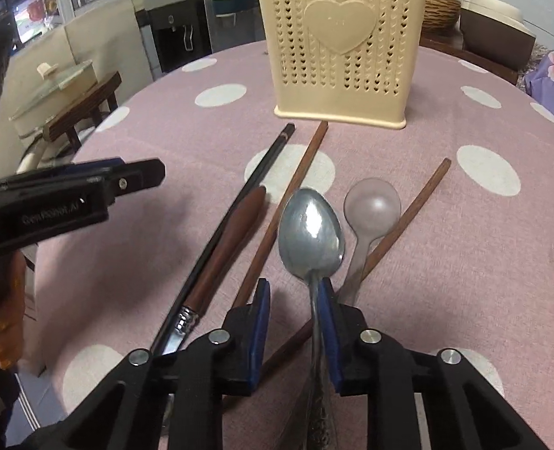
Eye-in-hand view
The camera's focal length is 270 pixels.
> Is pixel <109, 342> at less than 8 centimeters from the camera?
No
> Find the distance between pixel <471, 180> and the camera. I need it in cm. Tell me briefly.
It's about 17.5 centimeters away.
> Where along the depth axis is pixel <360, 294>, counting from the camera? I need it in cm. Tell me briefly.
Somewhere near 13.4 centimeters.
